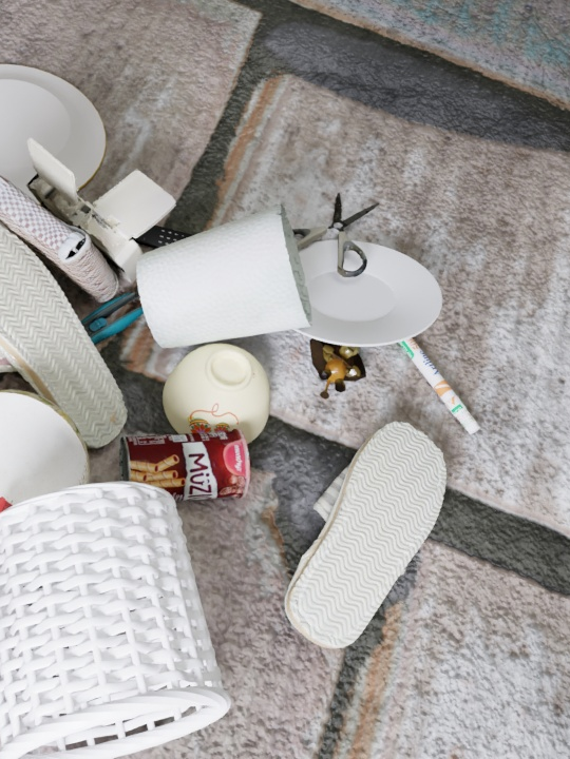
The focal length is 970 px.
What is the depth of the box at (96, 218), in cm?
103.2
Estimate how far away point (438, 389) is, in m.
1.107
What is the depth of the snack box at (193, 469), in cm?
97.0
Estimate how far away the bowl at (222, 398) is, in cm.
102.3
